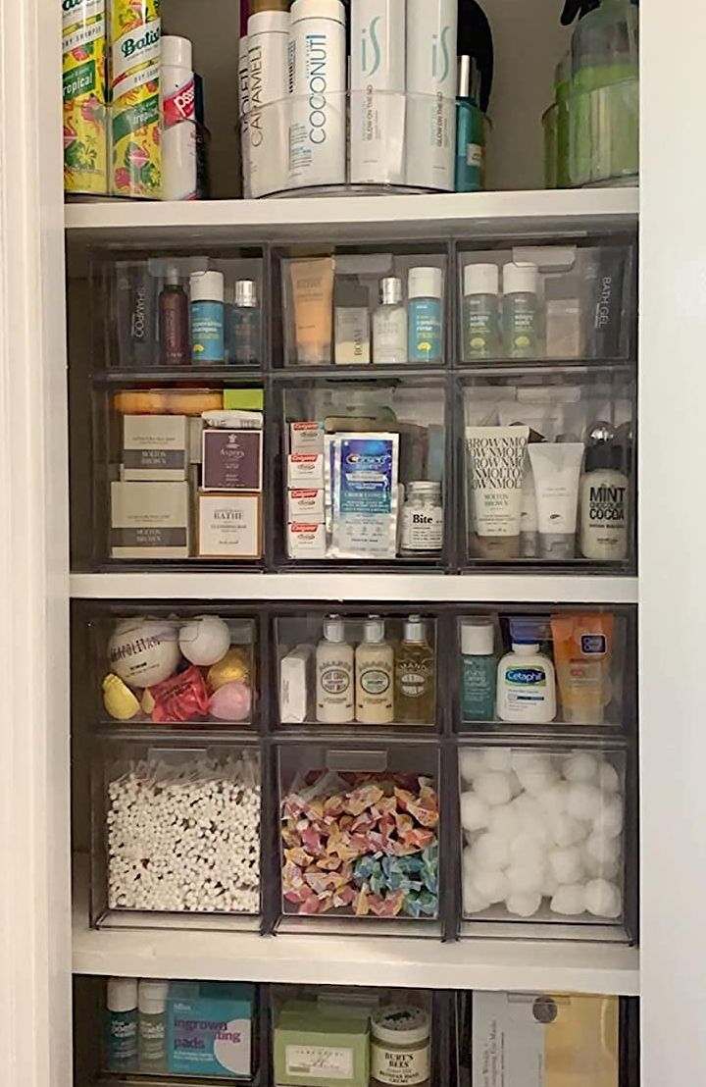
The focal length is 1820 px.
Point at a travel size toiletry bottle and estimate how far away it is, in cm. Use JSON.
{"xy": [468, 133], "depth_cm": 184.8}
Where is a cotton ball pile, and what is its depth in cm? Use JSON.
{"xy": [540, 833], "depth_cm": 181.4}
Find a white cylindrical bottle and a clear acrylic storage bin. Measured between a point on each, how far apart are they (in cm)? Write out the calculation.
White cylindrical bottle: at (268, 102), depth ≈ 182.6 cm
Clear acrylic storage bin: at (551, 466), depth ≈ 180.7 cm
Difference in the image plane ≈ 46.2 cm
Depth difference = 182.6 - 180.7 = 1.9 cm
Straight-line distance = √(difference in the image plane² + depth difference²) = √(46.2² + 1.9²) = 46.2 cm
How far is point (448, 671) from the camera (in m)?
1.82
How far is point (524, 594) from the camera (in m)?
1.76
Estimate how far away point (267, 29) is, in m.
1.83
